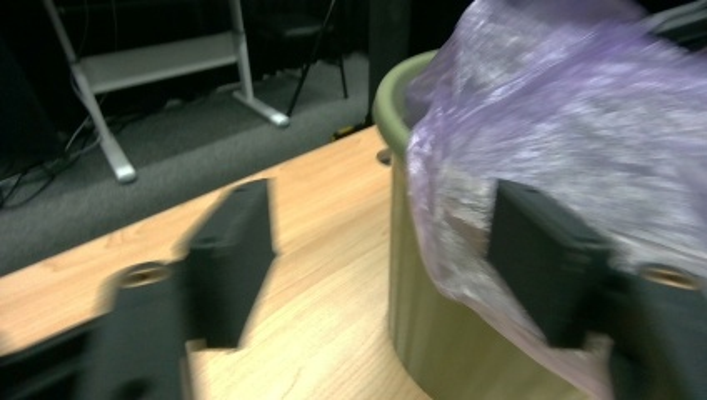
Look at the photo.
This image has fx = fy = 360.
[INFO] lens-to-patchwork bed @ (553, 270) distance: not visible
